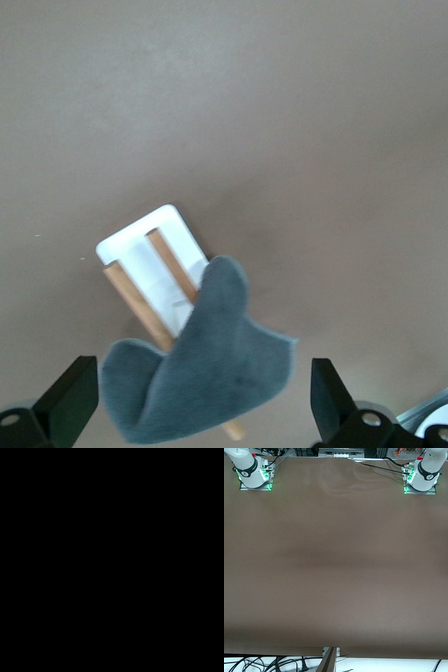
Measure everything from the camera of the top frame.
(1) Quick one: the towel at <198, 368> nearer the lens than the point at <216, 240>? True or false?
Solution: true
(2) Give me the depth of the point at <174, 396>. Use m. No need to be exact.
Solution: 0.32 m
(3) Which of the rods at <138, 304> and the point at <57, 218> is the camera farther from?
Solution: the point at <57, 218>
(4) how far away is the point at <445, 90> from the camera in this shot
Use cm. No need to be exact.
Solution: 48 cm
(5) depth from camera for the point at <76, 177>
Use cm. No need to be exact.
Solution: 41 cm
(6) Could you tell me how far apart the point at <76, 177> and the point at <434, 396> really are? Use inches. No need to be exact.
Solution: 26 in
